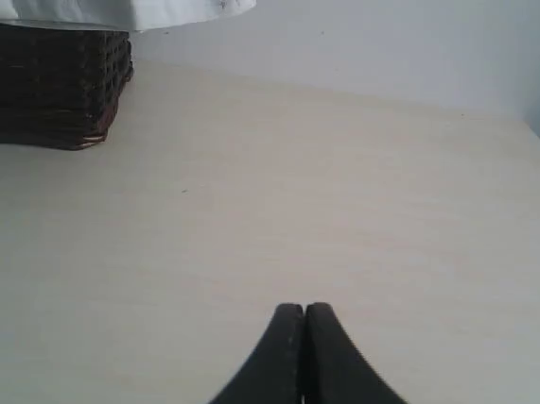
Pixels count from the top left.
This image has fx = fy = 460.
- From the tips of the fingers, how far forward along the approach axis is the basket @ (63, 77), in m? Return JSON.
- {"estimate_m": 0.351}
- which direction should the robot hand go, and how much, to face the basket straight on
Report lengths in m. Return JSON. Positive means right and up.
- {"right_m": -0.215, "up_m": 0.032}
